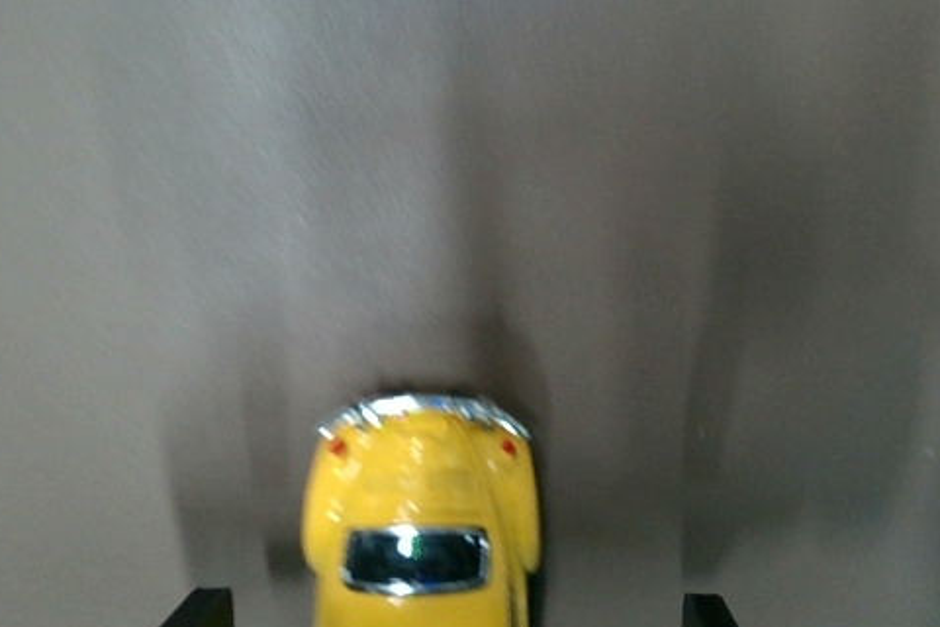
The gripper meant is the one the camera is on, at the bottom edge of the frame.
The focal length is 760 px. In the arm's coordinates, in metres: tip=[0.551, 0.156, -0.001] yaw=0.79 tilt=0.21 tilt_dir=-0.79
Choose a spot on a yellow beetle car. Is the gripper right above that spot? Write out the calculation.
Yellow beetle car: at (422, 541)
Where the gripper would land: (461, 607)
Gap right in the picture ~ -0.004 m
Gap up in the picture ~ 0.033 m
Picture right, in the arm's axes = (cos(yaw), sin(yaw)) = (cos(0.79), sin(0.79)) = (0.704, 0.710)
Picture up, in the arm's axes = (-sin(yaw), cos(yaw)) = (-0.710, 0.704)
Move = gap right * picture right + gap up * picture up = -0.004 * (0.704, 0.710) + 0.033 * (-0.710, 0.704) = (-0.026, 0.020) m
Goal = tip + move = (0.551, 0.156) + (-0.026, 0.020) = (0.525, 0.176) m
Distance to move = sqrt((-0.026)**2 + 0.020**2) = 0.033 m
Lined up (within 0.02 m)? 0.033 >= 0.02, so no
